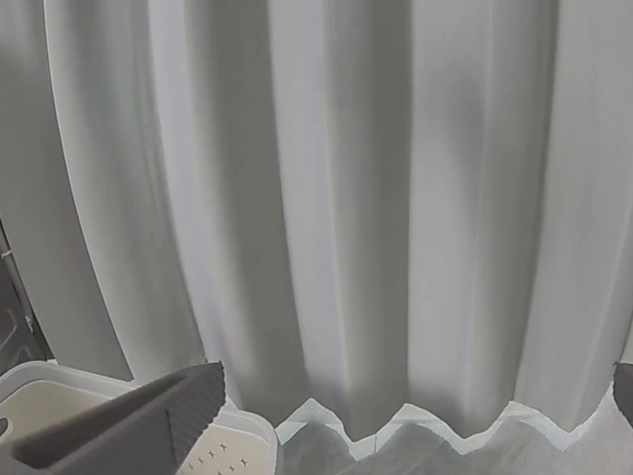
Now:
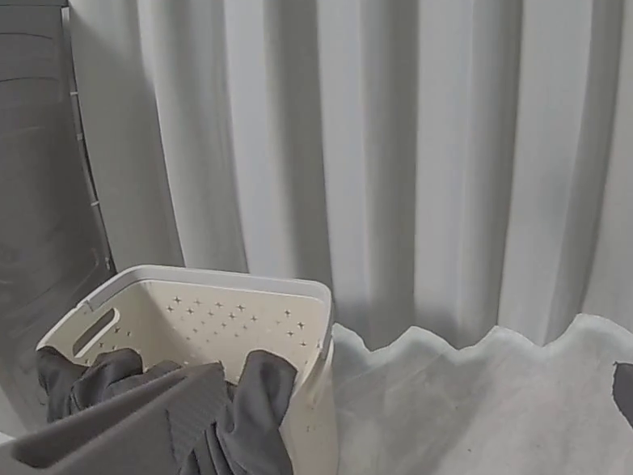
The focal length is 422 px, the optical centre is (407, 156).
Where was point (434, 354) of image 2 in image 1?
[434, 443]
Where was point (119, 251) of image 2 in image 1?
[42, 311]
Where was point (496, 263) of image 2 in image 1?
[516, 335]
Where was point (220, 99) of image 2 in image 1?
[145, 123]
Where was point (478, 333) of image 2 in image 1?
[490, 418]
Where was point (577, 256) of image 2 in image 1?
[621, 323]
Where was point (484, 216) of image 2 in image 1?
[503, 282]
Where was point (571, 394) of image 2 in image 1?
out of view
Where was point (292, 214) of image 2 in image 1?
[240, 279]
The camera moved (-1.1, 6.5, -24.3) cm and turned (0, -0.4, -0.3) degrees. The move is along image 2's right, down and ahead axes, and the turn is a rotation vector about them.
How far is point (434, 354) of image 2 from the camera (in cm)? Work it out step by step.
Match in image 1: (434, 443)
Lens distortion: too large to triangulate
Estimated depth ≈ 93.2 cm
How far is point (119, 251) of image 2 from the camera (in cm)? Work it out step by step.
Match in image 1: (42, 311)
Lens distortion: too large to triangulate
Estimated depth ≈ 87.0 cm
